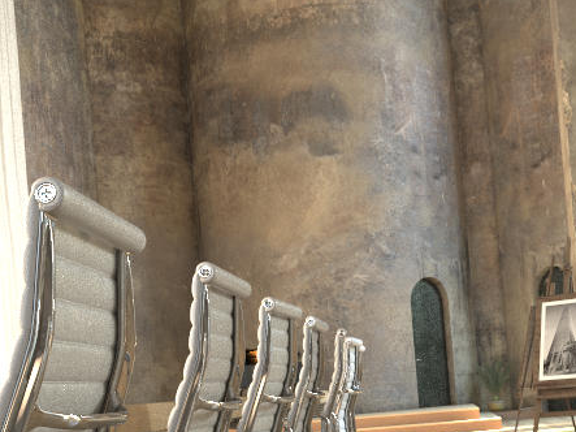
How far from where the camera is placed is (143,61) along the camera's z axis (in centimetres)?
2148

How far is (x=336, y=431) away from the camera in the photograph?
5555 mm

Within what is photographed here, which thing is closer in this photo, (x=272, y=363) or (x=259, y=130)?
(x=272, y=363)

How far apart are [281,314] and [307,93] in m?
17.1

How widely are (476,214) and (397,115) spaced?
8.47 ft

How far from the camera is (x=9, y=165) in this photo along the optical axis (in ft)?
52.3

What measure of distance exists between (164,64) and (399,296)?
247 inches

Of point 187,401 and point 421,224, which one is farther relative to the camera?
point 421,224

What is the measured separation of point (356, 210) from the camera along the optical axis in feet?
64.9

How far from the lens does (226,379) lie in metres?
2.56

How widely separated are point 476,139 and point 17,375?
2072 centimetres

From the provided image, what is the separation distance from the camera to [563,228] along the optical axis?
19636 millimetres

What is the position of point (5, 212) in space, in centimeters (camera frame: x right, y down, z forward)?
(-374, -2, 1551)

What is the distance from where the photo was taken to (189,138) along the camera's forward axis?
72.6ft

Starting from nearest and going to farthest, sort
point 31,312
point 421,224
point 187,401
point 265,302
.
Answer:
point 31,312, point 187,401, point 265,302, point 421,224

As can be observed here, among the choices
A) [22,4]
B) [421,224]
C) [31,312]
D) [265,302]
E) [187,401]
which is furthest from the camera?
[421,224]

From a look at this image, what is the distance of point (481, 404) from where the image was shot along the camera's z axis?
20847 mm

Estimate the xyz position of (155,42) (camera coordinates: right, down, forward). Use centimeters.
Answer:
(-242, -314, 2175)

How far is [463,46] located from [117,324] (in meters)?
20.7

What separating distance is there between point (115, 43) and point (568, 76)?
1039 cm

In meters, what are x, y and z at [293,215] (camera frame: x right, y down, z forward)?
(0.10, 0.00, 19.87)

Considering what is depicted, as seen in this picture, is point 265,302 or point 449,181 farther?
point 449,181

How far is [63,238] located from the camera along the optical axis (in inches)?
56.1
